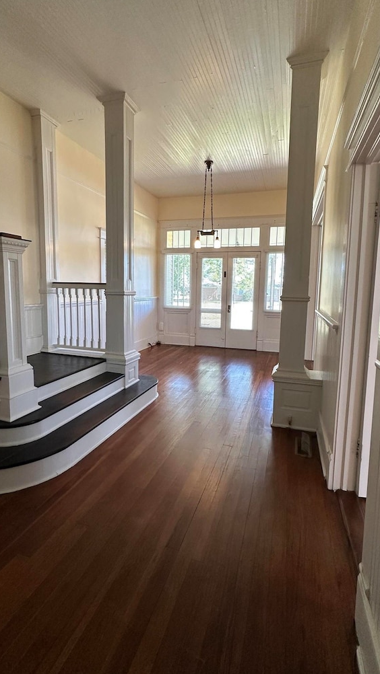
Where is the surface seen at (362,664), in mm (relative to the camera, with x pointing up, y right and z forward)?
(-1172, 621, 1183)

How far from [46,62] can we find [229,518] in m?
4.06

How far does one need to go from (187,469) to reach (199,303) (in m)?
4.90

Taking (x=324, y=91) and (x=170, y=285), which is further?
(x=170, y=285)

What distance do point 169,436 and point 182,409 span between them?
66 cm

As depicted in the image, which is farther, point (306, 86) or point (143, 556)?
point (306, 86)

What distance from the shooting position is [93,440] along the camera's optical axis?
2740 millimetres

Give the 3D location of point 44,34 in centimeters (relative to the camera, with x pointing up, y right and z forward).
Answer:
(249, -119, 249)

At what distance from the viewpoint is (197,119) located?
12.2ft

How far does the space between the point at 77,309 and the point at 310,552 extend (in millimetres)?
3255

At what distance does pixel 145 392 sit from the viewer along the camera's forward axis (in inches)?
142

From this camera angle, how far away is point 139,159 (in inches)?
194

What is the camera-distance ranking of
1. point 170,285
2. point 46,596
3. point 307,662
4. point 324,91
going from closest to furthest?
point 307,662 < point 46,596 < point 324,91 < point 170,285

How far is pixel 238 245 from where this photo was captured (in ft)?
21.6

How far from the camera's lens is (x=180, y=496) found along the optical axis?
214 cm

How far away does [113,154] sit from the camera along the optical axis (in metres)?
3.32

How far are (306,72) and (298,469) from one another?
3.38m

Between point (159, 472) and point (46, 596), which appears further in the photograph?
point (159, 472)

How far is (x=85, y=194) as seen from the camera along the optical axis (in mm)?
4657

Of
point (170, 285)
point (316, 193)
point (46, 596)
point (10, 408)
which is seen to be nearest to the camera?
point (46, 596)

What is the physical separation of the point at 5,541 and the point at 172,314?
18.9 ft

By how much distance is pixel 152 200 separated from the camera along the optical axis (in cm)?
679

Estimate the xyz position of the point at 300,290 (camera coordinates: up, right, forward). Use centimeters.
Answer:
(45, 104, 292)
